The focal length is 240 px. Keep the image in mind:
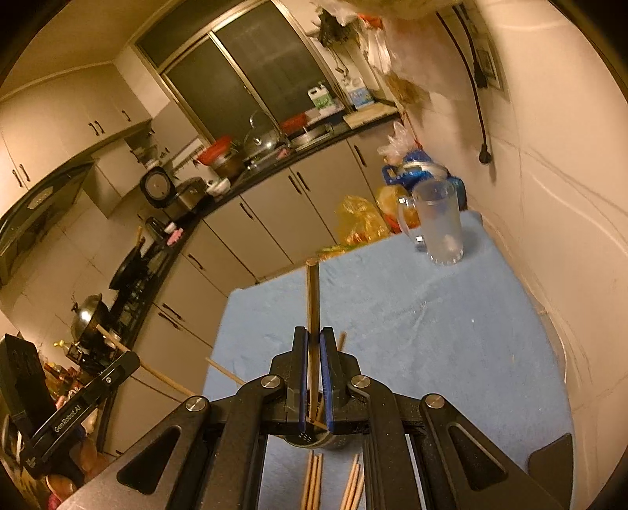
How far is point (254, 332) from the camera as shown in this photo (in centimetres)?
55.0

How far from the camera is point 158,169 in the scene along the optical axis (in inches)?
55.63

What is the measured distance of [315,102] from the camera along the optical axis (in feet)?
4.739

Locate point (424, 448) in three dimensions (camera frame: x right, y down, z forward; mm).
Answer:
(34, 54, 51)

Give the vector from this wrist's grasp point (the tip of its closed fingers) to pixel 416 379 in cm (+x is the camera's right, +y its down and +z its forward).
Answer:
(15.9, 12.8, 18.0)

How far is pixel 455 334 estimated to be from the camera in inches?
12.67

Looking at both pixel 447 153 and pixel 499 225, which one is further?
pixel 447 153

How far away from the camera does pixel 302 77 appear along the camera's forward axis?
136.2 centimetres

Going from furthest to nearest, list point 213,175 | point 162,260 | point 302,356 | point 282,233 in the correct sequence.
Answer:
point 213,175 > point 282,233 > point 162,260 > point 302,356

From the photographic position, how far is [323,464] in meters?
0.276

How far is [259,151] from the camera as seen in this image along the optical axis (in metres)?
1.707

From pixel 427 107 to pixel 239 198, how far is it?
3.859 feet

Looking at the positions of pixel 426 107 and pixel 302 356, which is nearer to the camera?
pixel 302 356

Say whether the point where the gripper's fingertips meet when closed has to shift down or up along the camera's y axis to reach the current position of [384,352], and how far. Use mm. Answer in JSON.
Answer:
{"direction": "down", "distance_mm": 99}

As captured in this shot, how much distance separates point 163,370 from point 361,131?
1559 millimetres

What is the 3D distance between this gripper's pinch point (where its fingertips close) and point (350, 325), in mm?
325

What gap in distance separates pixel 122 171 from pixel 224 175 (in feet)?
2.565

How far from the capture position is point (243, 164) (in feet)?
5.501

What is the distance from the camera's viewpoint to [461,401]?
250mm

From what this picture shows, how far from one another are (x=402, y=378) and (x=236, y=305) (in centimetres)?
49.2

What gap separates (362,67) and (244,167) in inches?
44.61

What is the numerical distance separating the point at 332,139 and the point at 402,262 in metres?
0.983

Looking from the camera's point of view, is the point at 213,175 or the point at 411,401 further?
the point at 213,175

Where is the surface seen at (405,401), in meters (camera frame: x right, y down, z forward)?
(0.033, 0.046, 0.070)

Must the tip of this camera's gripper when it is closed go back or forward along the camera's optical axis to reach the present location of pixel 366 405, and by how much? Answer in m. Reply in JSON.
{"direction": "back", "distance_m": 0.060}

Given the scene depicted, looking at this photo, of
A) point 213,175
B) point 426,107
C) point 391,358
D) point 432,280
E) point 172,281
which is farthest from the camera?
point 213,175

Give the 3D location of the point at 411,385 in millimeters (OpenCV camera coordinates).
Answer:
(151, 171, 307)
